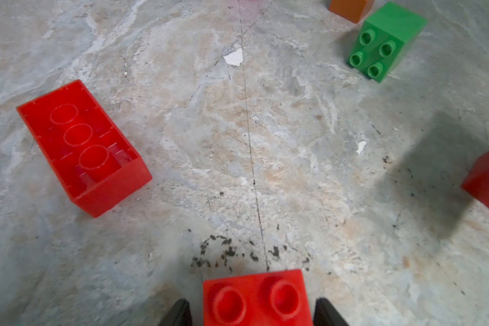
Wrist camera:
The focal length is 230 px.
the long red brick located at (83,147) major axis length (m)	0.066
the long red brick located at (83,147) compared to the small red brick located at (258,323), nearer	small red brick
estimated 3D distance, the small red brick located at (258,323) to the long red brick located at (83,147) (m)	0.109
